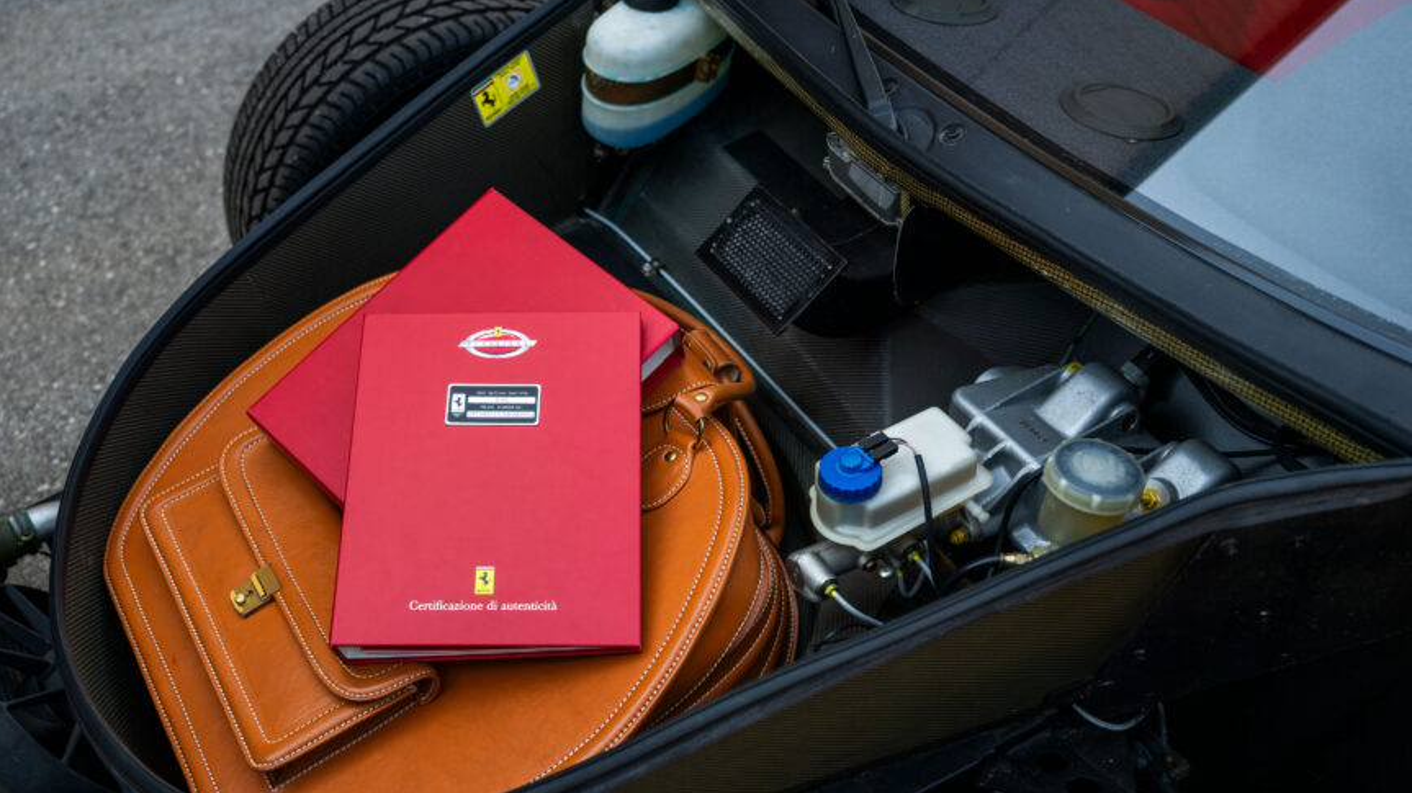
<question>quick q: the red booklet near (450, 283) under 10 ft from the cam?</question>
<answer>yes</answer>
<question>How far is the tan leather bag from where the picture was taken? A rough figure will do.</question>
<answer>5 ft, roughly.</answer>
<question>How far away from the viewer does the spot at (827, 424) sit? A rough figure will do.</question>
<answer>Roughly 6 ft from the viewpoint.</answer>
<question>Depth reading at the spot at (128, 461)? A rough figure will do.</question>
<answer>The depth is 6 ft.</answer>
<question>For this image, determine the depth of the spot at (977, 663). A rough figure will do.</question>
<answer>Depth: 5 ft.</answer>
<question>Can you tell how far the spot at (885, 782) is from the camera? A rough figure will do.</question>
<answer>The spot at (885, 782) sits about 5 ft away.</answer>
